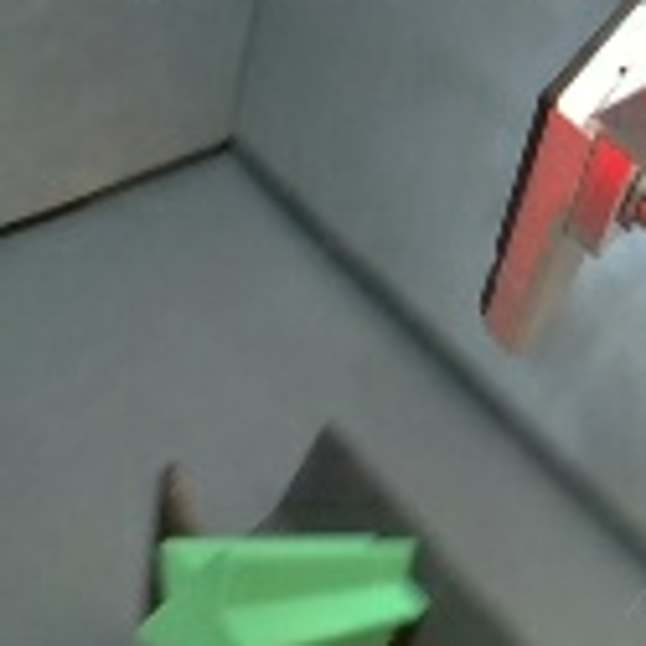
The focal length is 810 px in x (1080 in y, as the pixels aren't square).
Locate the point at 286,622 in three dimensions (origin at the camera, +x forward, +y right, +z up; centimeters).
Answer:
(24.1, -1.1, -6.6)

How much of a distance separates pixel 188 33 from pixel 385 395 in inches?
9.31

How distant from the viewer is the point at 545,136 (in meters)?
0.11

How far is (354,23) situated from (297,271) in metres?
0.14

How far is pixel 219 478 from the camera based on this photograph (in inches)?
15.50

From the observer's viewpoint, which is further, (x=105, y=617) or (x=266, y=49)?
(x=266, y=49)

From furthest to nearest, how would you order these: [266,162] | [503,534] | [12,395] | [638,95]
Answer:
[266,162]
[503,534]
[12,395]
[638,95]

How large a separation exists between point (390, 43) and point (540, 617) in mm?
293

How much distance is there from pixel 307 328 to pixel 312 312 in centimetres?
1.3

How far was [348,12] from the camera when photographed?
559mm

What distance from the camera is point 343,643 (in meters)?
0.28

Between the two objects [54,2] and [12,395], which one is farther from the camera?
[54,2]

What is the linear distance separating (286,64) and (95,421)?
25.8 centimetres

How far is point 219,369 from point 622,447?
0.21m

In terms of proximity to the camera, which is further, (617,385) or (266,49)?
(266,49)

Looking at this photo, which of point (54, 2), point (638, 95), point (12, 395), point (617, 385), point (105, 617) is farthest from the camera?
point (54, 2)

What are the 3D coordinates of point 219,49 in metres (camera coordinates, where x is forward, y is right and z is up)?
(0.563, -0.073, 0.146)

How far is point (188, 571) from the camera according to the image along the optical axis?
0.727ft

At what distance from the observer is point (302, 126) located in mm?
550

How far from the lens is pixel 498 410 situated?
0.47 m

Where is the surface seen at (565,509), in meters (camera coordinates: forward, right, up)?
(0.440, 0.128, -0.073)

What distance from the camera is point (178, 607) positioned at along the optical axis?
0.729 ft

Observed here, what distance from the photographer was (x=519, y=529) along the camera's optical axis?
16.67 inches
